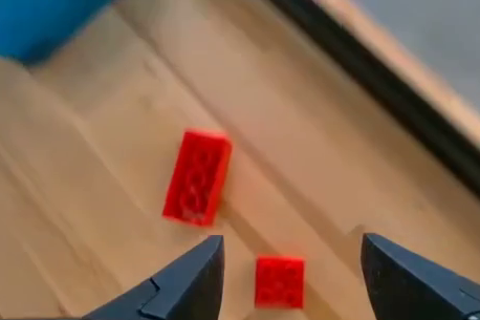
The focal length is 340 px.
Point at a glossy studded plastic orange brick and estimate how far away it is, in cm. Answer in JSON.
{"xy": [200, 171], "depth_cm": 23.7}
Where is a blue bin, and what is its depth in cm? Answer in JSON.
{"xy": [21, 29], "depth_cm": 25.7}
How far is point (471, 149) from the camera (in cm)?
23.9
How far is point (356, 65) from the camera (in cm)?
25.8
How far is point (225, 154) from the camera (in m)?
0.245
